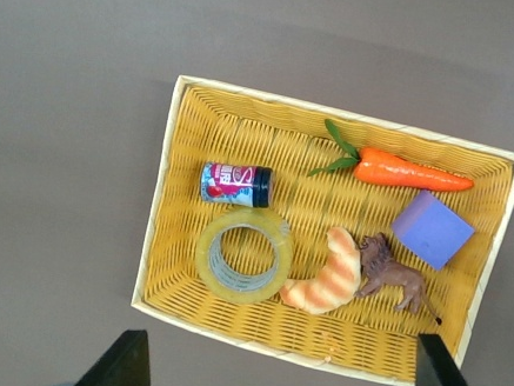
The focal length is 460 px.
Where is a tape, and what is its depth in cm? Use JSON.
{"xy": [241, 288], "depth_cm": 54.0}
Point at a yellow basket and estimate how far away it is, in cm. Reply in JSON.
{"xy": [221, 122], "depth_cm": 55.3}
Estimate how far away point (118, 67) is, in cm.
55.7
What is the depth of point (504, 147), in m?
0.545
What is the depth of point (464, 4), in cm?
52.7
